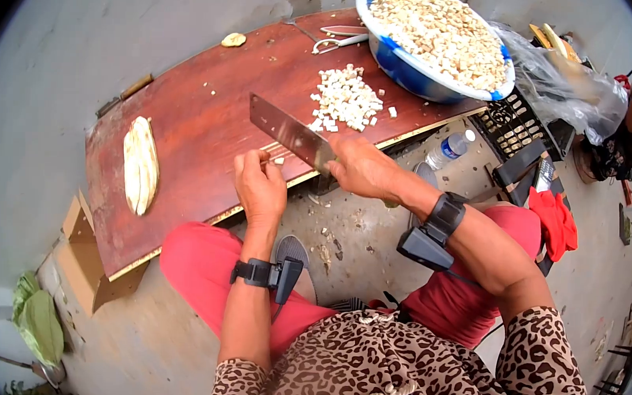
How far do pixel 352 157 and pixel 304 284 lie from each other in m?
0.403

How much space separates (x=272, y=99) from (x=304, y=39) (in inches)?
7.33

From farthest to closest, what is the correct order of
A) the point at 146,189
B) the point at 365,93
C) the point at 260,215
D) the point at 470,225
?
the point at 365,93, the point at 146,189, the point at 260,215, the point at 470,225

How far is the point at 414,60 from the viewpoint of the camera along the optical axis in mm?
323

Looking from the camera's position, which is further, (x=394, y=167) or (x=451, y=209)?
(x=394, y=167)

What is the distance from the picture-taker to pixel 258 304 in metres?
0.298

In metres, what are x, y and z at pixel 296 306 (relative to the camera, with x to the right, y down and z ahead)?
(-0.034, 0.183, 0.376)

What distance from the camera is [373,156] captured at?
28.8cm

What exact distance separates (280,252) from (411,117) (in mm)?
464

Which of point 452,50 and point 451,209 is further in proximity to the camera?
point 452,50

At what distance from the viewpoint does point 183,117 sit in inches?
16.74

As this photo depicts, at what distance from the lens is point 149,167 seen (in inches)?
15.08

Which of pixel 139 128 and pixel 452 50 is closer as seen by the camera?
pixel 452 50

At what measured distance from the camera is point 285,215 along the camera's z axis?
0.688 meters

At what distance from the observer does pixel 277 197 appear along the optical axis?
1.083 feet

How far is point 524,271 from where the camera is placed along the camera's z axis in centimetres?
18.9

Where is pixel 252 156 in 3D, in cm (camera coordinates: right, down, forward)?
(-9.3, -6.1, 34.4)

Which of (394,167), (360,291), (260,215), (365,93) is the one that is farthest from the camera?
(360,291)

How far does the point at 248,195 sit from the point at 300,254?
338 millimetres

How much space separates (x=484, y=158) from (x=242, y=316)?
0.907m

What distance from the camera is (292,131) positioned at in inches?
17.41

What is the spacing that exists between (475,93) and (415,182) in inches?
9.22

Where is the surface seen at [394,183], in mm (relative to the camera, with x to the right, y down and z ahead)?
(90, -17, 271)
